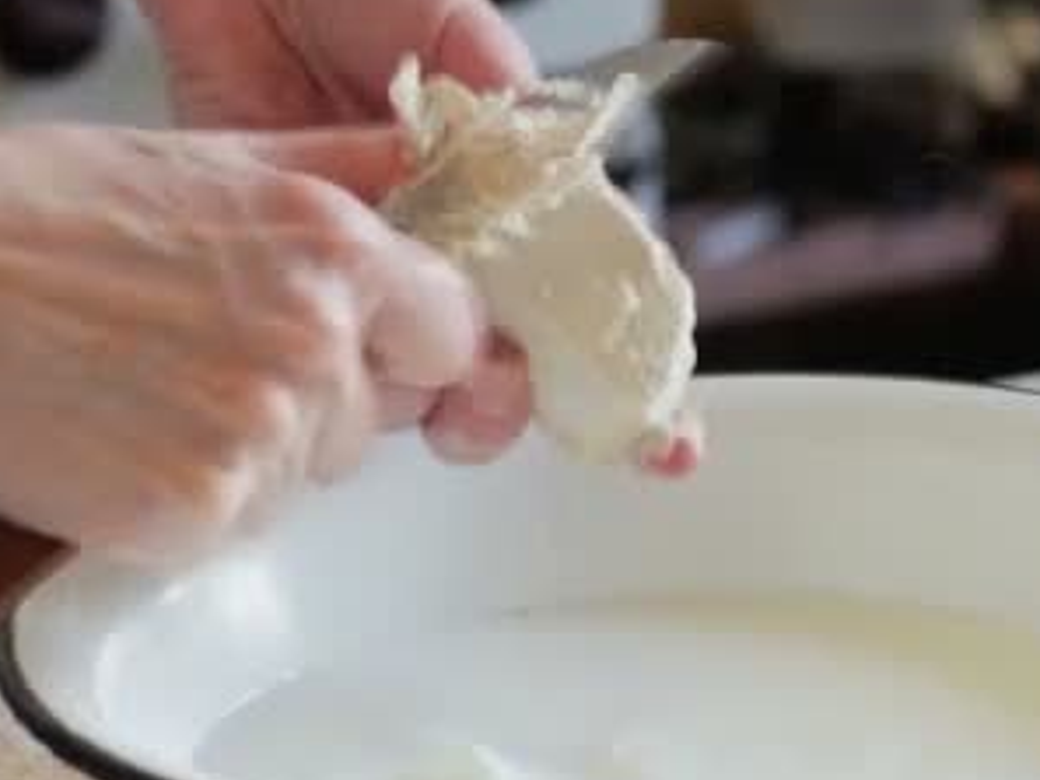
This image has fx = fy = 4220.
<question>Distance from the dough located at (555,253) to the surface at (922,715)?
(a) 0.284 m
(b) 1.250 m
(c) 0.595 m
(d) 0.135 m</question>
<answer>(d) 0.135 m</answer>
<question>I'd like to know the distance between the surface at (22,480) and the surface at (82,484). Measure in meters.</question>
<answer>0.012 m</answer>
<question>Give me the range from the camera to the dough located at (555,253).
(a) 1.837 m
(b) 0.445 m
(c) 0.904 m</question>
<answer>(c) 0.904 m</answer>
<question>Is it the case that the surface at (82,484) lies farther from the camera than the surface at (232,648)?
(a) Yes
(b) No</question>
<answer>(b) No</answer>
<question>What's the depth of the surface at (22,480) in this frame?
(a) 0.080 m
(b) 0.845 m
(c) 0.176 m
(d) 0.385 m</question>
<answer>(b) 0.845 m</answer>
